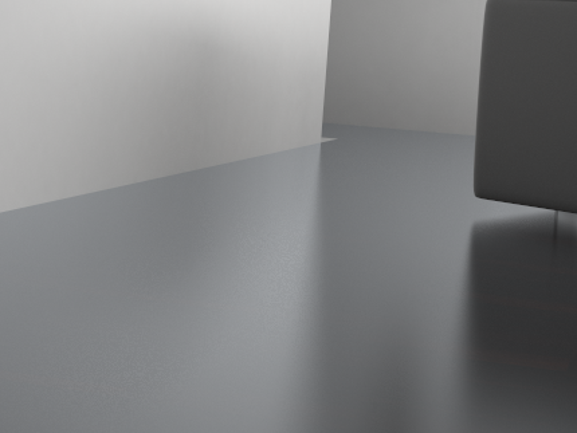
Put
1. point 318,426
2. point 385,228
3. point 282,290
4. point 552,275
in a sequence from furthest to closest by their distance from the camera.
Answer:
point 385,228 → point 552,275 → point 282,290 → point 318,426

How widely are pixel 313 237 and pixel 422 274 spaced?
1.50 ft

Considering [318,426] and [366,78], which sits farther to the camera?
[366,78]

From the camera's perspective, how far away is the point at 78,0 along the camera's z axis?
332 centimetres

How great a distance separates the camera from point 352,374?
1.80 m

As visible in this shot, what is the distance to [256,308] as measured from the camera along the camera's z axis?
219cm

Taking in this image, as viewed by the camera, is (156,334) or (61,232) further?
(61,232)

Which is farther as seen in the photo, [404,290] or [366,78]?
[366,78]

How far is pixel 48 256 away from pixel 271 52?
2.52 metres

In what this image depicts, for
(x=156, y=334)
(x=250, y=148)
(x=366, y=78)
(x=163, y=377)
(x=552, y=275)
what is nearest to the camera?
(x=163, y=377)

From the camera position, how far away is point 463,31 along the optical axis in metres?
6.89

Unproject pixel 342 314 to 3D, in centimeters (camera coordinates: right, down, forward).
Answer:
(10, 17, 218)

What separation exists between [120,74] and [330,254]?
3.82ft

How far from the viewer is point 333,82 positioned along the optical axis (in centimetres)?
717

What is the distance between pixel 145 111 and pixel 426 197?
3.11ft

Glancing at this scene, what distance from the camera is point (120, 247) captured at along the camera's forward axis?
2.72 m

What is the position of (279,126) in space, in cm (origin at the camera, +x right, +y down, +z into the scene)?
(-4, -39, 515)

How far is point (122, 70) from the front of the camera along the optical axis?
3640mm

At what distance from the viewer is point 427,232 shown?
317 centimetres

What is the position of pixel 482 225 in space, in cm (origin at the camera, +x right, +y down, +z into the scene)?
(54, 3, 335)

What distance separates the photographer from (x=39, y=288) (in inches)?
89.0

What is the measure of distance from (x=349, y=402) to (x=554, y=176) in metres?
1.88

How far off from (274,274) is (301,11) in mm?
2923
